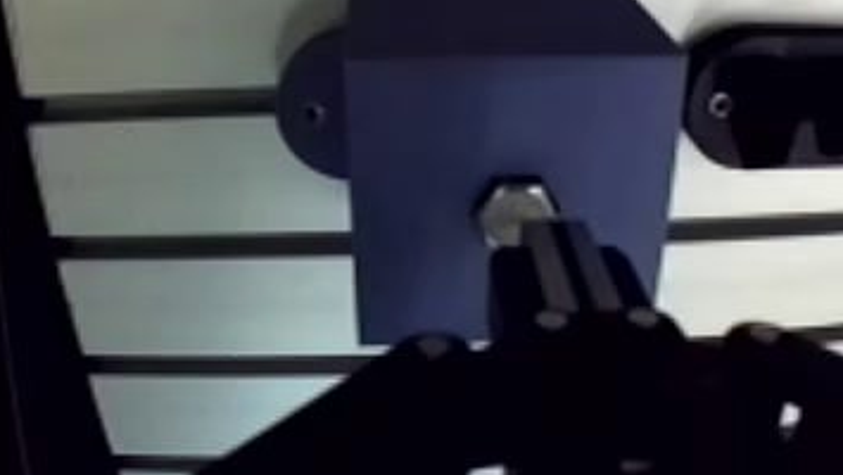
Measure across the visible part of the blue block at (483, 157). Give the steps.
Actual size: about 7.3 cm
Edge pixels: (351, 160), (674, 155)
Size in the image = sqrt((674 - 351)^2 + (160 - 155)^2) = 323 px
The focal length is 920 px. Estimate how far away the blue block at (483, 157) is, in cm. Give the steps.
Distance = focal length * actual size / size in the image = 920 * 7.3 / 323 = 20.8 cm
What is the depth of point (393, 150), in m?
0.199
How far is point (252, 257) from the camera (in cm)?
29.4
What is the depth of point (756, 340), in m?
0.129
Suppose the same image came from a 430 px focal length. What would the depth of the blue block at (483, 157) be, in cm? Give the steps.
Distance = focal length * actual size / size in the image = 430 * 7.3 / 323 = 9.7 cm
